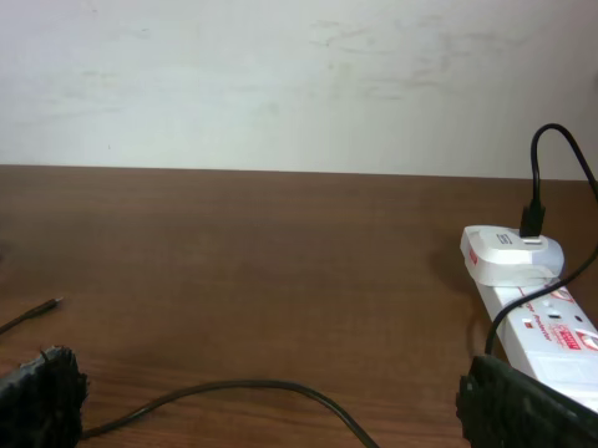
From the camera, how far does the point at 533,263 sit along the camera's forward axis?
1.108 feet

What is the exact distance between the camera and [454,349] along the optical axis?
324 mm

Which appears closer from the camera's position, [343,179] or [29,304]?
[29,304]

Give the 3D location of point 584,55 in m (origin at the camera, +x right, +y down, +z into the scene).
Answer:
(0.358, -0.212, 0.523)

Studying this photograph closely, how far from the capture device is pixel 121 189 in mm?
579

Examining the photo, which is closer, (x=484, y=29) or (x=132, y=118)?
(x=484, y=29)

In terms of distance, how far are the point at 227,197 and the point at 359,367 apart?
0.325 m

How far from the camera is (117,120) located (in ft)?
2.010

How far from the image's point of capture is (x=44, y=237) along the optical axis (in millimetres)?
464

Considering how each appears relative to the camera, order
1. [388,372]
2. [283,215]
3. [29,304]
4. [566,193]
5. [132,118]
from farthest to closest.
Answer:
[132,118]
[566,193]
[283,215]
[29,304]
[388,372]

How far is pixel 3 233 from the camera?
1.549ft

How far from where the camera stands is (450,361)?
12.35 inches

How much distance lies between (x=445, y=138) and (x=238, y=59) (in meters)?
0.314

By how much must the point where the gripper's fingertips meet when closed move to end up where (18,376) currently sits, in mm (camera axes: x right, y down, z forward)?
(-47, -6, -22)

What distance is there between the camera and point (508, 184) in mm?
594

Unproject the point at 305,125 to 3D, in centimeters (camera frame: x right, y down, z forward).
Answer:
(0.9, -14.6, 59.6)

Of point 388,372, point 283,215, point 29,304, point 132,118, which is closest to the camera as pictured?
point 388,372

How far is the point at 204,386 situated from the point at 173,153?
43.6 centimetres

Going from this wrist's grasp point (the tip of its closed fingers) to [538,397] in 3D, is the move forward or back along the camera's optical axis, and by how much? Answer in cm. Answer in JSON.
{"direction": "back", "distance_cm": 2.1}

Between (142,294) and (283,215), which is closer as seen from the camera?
(142,294)

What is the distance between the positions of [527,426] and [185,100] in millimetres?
599

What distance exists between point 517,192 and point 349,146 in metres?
0.240

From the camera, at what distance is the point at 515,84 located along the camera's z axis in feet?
1.792

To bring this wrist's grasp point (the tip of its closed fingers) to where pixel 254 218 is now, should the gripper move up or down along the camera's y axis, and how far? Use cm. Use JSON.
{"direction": "up", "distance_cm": 4.2}

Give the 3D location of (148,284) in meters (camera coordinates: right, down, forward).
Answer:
(-0.148, 0.060, 0.391)

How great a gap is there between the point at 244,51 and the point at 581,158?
48.4cm

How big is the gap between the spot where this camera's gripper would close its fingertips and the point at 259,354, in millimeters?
233
